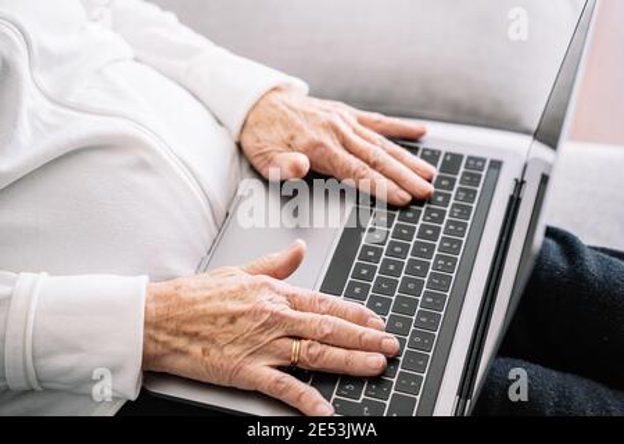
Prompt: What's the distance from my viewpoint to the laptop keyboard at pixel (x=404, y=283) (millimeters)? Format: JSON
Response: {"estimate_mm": 1001}

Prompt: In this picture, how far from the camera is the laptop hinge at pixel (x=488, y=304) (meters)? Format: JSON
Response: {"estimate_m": 0.983}

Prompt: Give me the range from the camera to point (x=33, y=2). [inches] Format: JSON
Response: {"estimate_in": 39.6}

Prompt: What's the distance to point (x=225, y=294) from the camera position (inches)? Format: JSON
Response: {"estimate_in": 38.1}

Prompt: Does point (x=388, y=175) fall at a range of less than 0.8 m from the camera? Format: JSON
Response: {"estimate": false}

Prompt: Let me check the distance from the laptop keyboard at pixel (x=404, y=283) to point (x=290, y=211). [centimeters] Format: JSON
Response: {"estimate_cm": 12.6}

